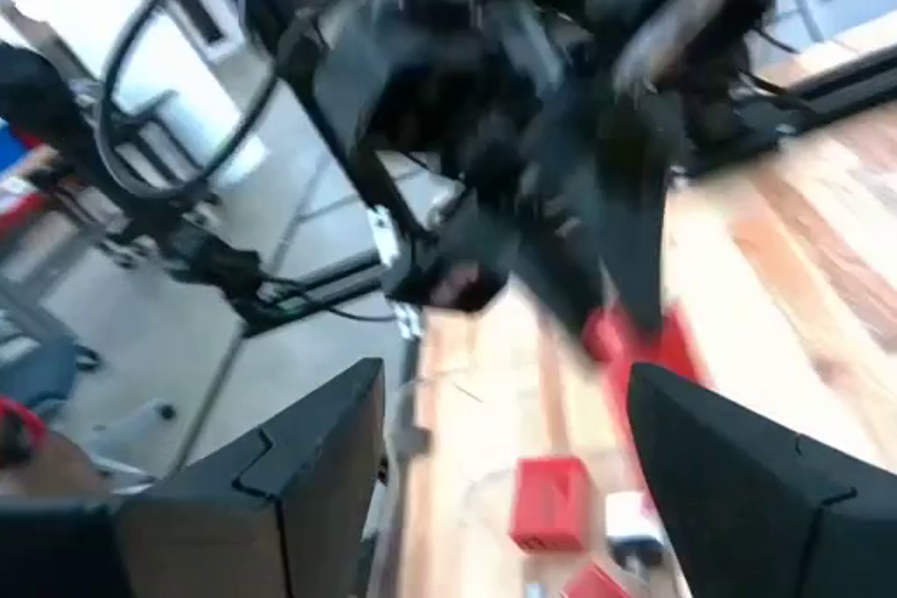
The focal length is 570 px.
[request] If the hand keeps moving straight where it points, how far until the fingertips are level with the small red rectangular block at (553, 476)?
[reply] 218 mm
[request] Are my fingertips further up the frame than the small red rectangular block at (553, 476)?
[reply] Yes
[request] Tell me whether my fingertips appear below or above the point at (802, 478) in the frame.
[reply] Above
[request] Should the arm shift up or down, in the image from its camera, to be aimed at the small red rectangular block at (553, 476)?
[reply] Down
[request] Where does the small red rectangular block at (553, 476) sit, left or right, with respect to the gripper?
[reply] Right
